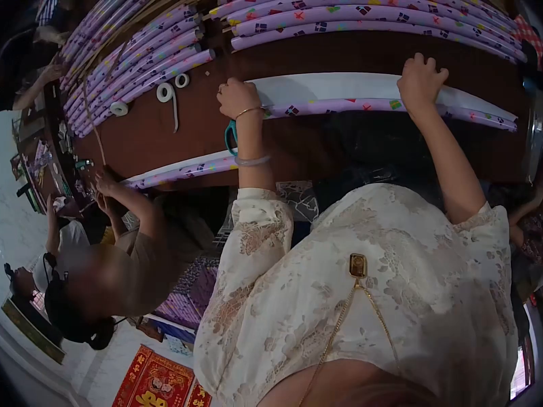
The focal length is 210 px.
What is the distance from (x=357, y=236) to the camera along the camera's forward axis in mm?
210

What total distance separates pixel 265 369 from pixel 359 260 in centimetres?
14.0

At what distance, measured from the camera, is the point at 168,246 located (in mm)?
616

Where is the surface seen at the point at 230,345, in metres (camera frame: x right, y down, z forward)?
(-0.041, 0.138, 0.166)

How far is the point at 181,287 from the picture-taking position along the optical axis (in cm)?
116.3

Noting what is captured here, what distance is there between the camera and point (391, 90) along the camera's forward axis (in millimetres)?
311

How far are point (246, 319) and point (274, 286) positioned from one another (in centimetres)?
4.6

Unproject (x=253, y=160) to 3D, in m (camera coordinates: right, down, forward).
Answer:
(-0.031, -0.073, 0.350)

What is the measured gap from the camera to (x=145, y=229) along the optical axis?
0.56 m

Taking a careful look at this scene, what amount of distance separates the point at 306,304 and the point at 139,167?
0.66 metres

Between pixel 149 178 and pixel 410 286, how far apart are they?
2.268 feet

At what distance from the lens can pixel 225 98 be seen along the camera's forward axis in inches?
14.16

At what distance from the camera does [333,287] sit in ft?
0.58

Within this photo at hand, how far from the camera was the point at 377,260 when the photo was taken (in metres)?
0.19

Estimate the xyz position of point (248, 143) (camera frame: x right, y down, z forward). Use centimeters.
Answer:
(-3.9, -10.2, 34.3)

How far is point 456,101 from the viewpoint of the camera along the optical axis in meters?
0.27

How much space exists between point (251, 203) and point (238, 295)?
6.35 inches
